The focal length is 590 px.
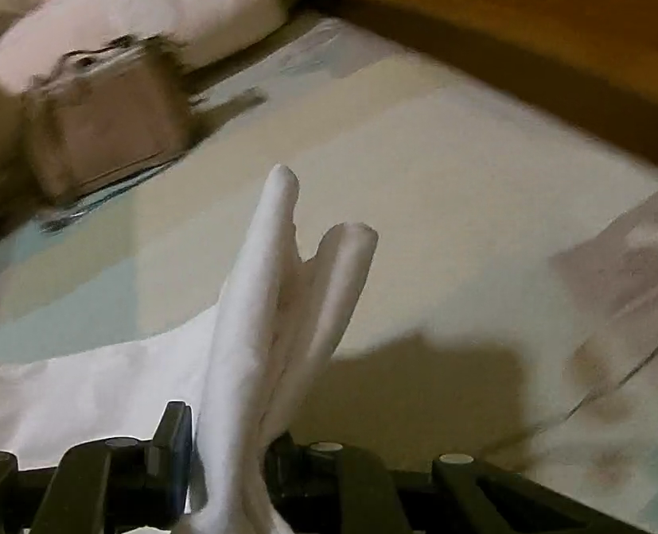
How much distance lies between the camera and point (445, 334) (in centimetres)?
27.3

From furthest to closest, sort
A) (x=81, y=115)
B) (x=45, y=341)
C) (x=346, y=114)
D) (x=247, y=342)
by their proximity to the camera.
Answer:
(x=81, y=115)
(x=346, y=114)
(x=45, y=341)
(x=247, y=342)

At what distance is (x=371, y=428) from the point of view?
9.75 inches

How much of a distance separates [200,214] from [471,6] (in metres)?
0.274

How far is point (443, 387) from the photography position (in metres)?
0.249

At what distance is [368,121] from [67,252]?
0.311m

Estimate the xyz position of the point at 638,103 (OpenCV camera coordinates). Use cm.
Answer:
(17.5, -8.8, 28.8)

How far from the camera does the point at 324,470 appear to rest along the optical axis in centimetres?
9.4

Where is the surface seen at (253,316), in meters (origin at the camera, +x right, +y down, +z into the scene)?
(-0.016, 0.011, 0.128)

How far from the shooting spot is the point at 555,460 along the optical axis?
0.201 metres

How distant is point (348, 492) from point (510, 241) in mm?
244

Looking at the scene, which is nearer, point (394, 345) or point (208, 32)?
point (394, 345)

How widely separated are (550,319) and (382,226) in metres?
0.133

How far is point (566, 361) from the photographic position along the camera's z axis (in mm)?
234

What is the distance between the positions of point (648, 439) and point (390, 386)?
117 mm

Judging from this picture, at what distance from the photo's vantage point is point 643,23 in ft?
0.846

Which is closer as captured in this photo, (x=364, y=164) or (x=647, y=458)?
(x=647, y=458)

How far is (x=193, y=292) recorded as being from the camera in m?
0.388

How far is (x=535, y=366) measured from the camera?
0.238 metres

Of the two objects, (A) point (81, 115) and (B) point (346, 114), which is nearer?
(B) point (346, 114)

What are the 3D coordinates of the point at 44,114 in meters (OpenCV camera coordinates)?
(-0.314, -0.176, 0.597)

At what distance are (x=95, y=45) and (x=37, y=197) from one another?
21.7 cm

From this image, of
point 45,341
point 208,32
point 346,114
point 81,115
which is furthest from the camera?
point 208,32
